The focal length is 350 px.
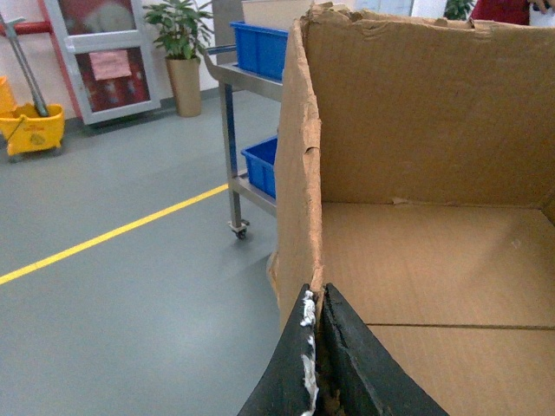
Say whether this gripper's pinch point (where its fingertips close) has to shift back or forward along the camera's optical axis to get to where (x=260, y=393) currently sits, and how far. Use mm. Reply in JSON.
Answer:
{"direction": "back", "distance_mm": 37}

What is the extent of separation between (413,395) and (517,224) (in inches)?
15.30

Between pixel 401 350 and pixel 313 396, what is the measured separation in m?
0.240

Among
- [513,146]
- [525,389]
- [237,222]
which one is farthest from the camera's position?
[237,222]

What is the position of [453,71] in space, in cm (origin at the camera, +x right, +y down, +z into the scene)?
(13.2, -11.4, 27.3)

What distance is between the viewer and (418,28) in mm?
248

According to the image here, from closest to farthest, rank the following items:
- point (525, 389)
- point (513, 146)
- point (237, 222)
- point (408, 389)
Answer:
point (408, 389) < point (525, 389) < point (513, 146) < point (237, 222)

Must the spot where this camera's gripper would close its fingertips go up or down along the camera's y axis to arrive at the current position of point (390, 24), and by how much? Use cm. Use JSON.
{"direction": "up", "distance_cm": 15.9}

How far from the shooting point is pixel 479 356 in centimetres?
27.7

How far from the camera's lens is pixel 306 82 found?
167mm

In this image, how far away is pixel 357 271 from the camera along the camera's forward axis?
0.322 m

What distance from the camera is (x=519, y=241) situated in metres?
0.361

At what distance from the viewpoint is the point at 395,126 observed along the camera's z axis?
1.021 feet

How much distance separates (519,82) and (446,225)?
14.8 centimetres

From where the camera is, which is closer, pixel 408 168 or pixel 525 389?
pixel 525 389

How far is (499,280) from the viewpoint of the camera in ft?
1.077

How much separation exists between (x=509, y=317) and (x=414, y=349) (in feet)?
0.321

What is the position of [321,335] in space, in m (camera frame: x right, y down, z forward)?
(0.009, 0.032, 0.093)

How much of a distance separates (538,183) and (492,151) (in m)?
0.080

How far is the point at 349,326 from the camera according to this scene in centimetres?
7.9

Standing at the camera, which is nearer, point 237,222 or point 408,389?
point 408,389

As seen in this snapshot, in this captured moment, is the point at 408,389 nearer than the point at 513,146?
Yes

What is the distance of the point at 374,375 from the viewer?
6.6 centimetres

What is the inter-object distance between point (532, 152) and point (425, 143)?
110mm

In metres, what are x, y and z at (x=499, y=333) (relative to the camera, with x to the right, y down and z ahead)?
(0.179, 0.098, 0.292)

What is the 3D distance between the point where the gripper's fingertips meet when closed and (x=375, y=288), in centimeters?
22.7

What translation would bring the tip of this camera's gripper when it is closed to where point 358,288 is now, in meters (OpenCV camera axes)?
(0.056, 0.041, 0.210)
